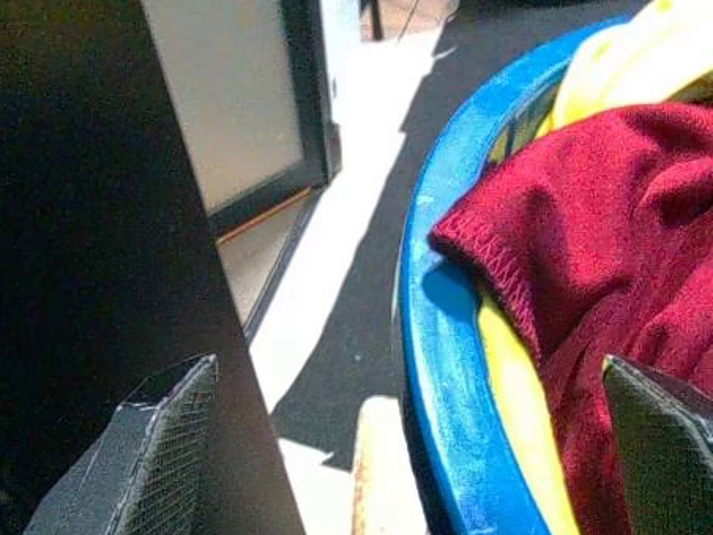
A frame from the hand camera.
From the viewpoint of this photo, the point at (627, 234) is 6.4 inches away.
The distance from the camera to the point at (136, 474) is 3.0 inches.
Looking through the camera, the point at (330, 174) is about 40.2 inches away.
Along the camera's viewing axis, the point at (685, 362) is 5.7 inches out.
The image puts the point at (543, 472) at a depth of 4.8 inches.
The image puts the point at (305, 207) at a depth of 38.7 inches.
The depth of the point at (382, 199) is 39.0 inches.
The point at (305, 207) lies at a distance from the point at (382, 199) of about 4.6 inches.
